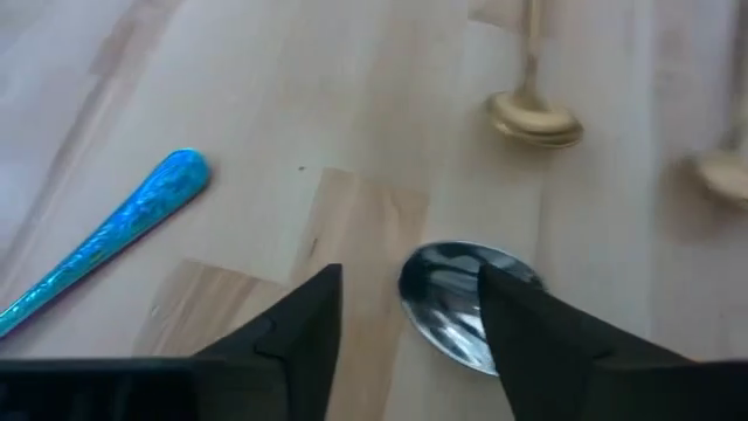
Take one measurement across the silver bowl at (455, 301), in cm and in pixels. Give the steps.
Actual span ≈ 3.7 cm
Edge pixels: (436, 346), (490, 248)
Span in pixels = √((490 - 436)² + (346 - 248)²) = 112 px
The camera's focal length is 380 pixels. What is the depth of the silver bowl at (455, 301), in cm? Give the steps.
Depth = focal length × actual span / span in pixels = 380 × 3.7 / 112 = 12.6 cm
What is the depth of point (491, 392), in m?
0.13
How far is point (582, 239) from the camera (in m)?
0.15
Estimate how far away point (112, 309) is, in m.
0.13
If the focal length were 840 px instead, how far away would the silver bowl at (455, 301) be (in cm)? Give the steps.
Depth = focal length × actual span / span in pixels = 840 × 3.7 / 112 = 27.8 cm
